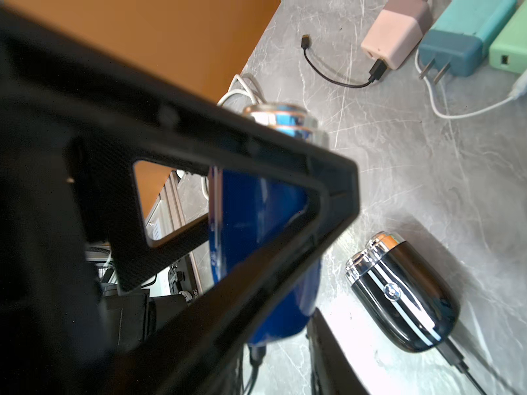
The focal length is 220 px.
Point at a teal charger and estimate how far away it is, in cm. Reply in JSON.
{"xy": [455, 44], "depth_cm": 16.4}
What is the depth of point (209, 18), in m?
0.386
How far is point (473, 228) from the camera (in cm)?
15.7
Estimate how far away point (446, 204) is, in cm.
17.0
